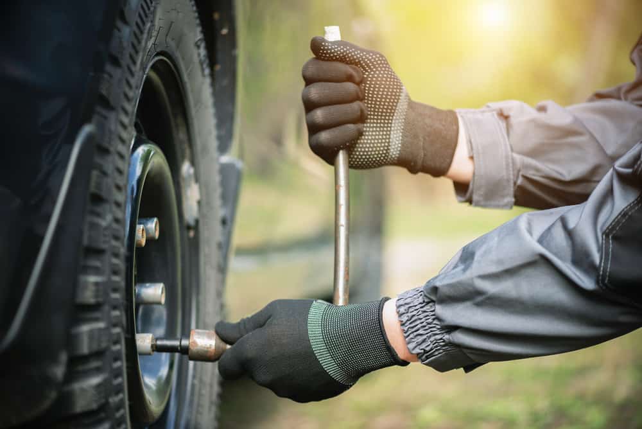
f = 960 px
> What's the camera depth reading for the black glove at (307, 346)? (Unit: cm)
96.6
> Point (112, 158) nearer to the lens than the brown glove at (372, 113)? (Y/N)
Y.
> Camera-to-wheel hub at (152, 276) range? (Unit: cm)
101.4
> What's the camera's distance to the metal wrench shaft at (341, 210)? (Unit: cm)
104.5
> From this vantage point, how far off is point (31, 24)? (Unit: cm)
77.7
> Is point (172, 233) nearer the camera than point (251, 259) is? (Y/N)
Y.
